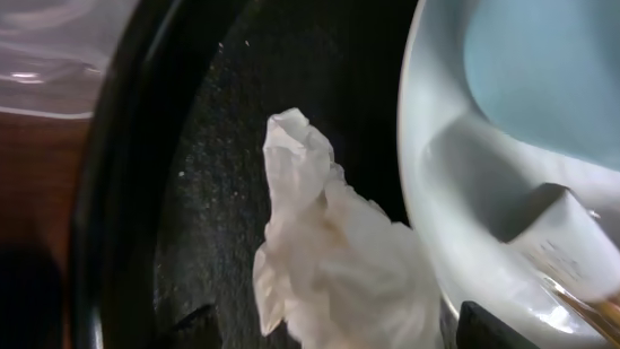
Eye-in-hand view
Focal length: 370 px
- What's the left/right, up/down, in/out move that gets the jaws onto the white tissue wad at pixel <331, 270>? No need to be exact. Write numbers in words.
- zero centimetres to the left, two centimetres up, zero centimetres back
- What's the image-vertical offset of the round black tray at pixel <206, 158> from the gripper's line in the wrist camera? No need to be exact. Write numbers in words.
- three centimetres up
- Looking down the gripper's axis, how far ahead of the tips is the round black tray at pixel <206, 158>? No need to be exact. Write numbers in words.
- four centimetres
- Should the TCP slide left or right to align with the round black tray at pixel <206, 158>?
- left
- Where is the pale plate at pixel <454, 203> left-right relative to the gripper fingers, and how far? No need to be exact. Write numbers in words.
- four centimetres to the right
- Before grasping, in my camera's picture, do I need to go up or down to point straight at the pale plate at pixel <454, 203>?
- up
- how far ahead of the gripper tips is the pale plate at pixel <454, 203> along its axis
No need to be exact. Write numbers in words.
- three centimetres
